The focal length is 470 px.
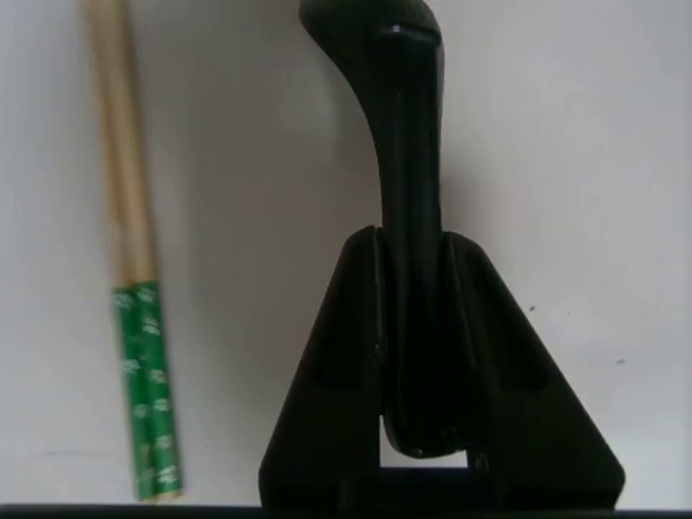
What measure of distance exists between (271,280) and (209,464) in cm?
7.2

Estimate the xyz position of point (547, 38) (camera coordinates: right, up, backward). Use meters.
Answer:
(0.070, 0.078, -0.161)

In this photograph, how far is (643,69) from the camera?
0.526ft

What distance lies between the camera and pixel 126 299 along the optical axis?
17.1cm

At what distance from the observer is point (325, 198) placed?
0.564 feet

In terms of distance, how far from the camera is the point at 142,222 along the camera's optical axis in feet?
0.56

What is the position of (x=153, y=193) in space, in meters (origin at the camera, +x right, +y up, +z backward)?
(-0.069, 0.024, -0.176)

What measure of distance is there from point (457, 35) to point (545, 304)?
102 millimetres

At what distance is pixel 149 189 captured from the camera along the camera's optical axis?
0.18 metres

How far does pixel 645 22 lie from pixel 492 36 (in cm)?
5.4

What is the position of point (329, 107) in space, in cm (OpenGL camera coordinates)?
(-0.5, 5.3, -16.8)

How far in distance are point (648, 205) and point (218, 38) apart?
0.539ft

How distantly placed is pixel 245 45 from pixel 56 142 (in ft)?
0.24

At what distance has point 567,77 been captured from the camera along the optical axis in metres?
0.16

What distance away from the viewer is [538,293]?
171 millimetres

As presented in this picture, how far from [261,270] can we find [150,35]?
9.1cm

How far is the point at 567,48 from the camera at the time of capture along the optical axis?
0.16 m

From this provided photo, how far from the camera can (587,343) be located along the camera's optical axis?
174 mm
